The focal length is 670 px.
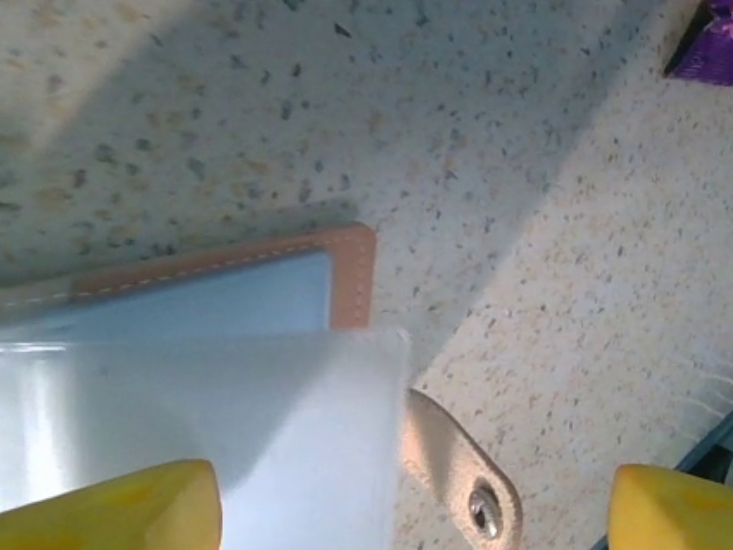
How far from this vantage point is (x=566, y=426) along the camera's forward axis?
24.8 centimetres

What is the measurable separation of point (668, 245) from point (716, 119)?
0.053 m

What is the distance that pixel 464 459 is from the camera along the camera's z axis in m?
0.136

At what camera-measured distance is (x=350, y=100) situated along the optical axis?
0.418 feet

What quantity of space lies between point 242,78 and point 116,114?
2.2 cm

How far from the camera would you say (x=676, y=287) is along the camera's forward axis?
0.923ft

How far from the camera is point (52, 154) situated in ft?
0.312

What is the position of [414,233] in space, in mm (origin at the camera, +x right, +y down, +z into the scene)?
(11, -10, 153)

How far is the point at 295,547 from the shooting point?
0.146 m

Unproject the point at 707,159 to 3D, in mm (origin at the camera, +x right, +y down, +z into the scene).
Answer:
(138, -47, 261)

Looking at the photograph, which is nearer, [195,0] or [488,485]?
[195,0]

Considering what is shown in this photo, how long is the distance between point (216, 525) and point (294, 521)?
50 millimetres

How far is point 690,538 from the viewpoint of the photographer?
0.224ft

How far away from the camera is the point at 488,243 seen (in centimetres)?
17.4

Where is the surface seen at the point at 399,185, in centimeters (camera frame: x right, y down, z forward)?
(0.7, -1.9, 14.4)

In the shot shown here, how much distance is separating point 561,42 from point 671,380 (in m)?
0.210

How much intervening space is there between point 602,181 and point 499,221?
5.3cm

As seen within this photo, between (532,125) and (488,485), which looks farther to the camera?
(532,125)

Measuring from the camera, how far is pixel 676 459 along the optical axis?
36.9cm

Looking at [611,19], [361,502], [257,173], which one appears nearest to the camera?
[257,173]

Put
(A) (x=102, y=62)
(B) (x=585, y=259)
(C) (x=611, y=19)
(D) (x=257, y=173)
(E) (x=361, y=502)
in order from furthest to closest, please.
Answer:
(B) (x=585, y=259)
(C) (x=611, y=19)
(E) (x=361, y=502)
(D) (x=257, y=173)
(A) (x=102, y=62)
